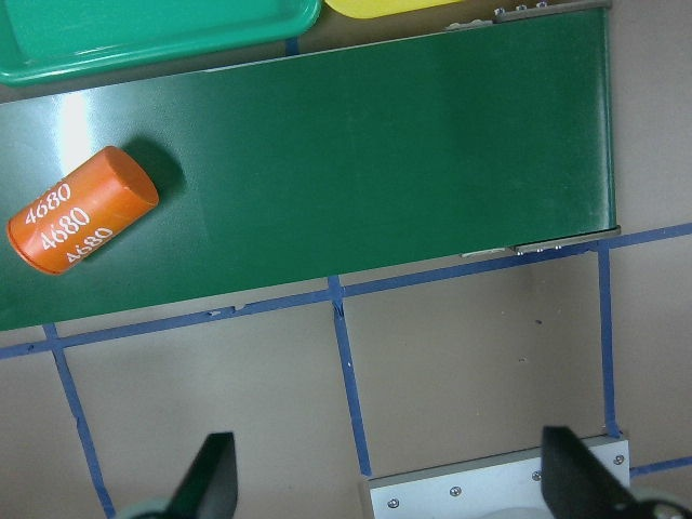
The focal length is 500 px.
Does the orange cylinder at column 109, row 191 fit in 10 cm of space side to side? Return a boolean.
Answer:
true
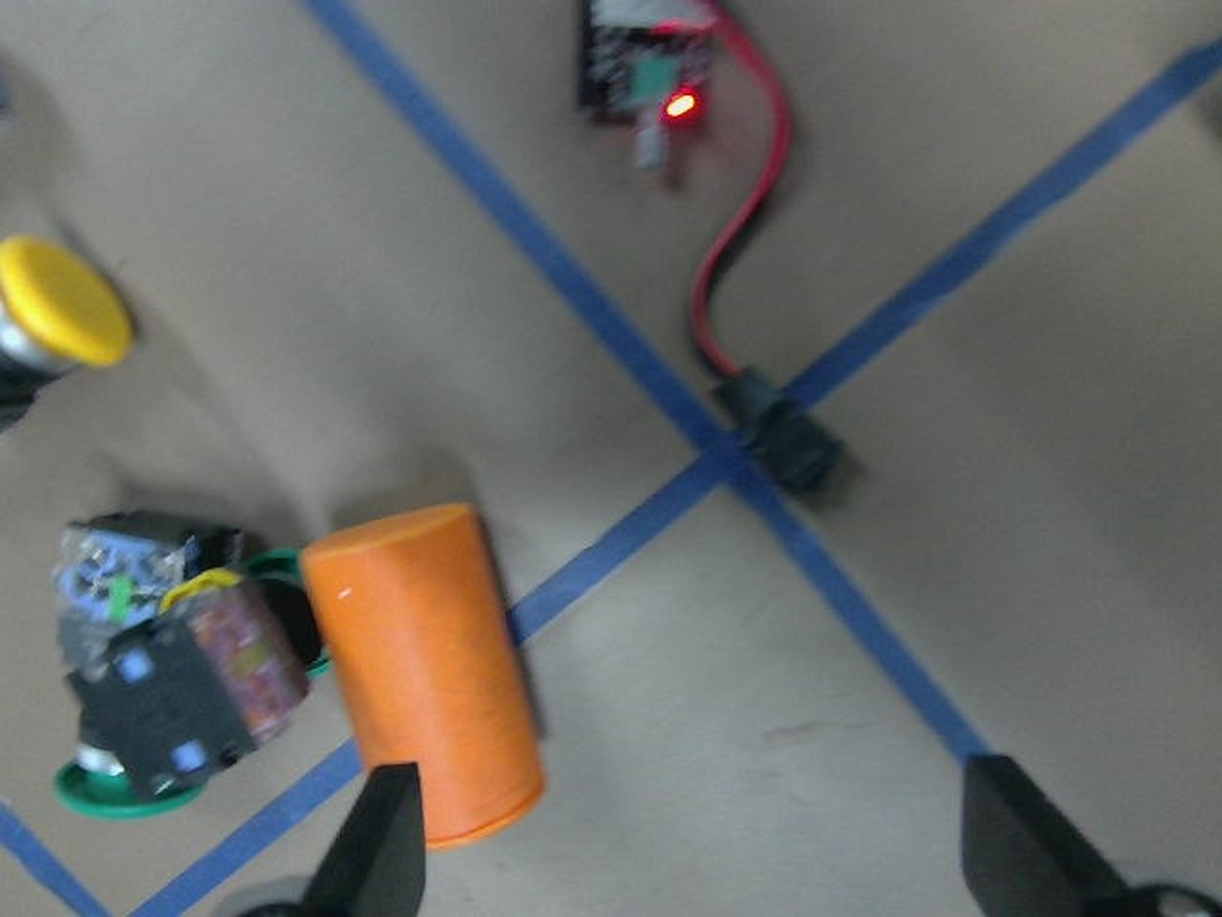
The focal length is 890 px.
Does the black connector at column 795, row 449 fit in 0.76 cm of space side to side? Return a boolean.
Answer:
false
